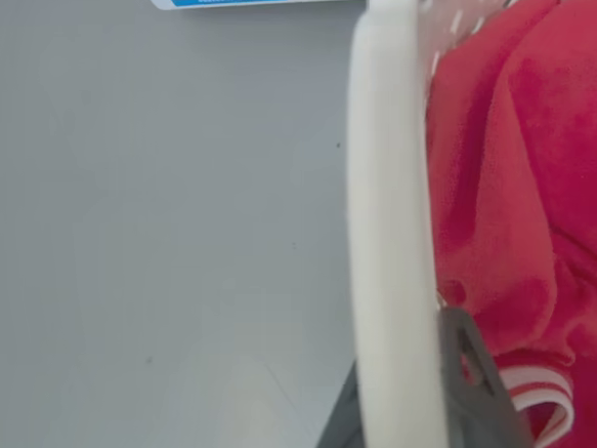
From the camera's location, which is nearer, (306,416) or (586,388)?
(586,388)

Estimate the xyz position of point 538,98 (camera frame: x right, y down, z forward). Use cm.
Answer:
(5.9, -3.2, 11.8)

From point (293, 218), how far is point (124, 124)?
87 millimetres

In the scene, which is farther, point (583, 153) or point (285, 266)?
point (285, 266)

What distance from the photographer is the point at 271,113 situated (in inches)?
9.47

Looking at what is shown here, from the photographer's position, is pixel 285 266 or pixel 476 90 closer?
pixel 476 90

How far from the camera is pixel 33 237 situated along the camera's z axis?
0.828 ft

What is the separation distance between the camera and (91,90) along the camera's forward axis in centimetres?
25.8

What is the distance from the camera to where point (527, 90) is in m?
0.12

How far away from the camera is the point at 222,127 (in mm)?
244

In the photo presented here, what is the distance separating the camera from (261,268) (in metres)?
0.23

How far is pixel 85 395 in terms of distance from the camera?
23.8 cm

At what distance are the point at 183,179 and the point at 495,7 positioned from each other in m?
0.16

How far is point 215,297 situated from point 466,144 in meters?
0.15

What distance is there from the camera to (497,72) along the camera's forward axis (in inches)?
4.74

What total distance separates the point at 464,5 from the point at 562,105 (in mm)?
36

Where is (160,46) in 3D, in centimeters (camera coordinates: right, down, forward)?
(-6.1, -8.1, 25.6)

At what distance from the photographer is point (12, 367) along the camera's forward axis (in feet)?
0.80

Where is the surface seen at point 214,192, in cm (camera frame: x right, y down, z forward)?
(-3.6, -1.4, 24.1)

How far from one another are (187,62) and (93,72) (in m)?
0.04

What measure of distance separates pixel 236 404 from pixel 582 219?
0.542 ft
